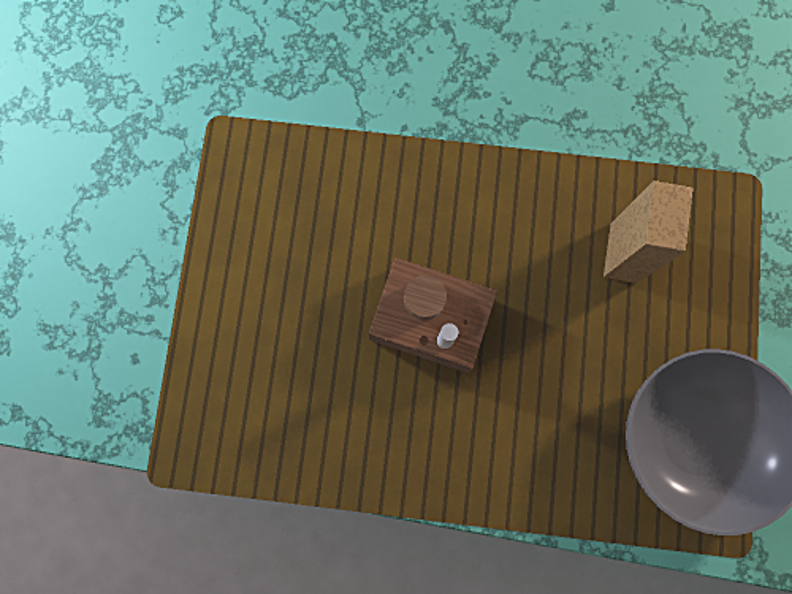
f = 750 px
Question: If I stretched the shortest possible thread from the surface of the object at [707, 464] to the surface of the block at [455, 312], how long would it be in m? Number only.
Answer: 0.152

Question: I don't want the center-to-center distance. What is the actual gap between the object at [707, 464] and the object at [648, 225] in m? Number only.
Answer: 0.083

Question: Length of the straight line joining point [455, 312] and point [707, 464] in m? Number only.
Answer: 0.293

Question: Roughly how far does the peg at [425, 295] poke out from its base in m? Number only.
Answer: 0.020

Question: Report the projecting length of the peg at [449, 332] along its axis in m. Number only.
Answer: 0.057

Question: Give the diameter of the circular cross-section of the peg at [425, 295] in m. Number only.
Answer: 0.040

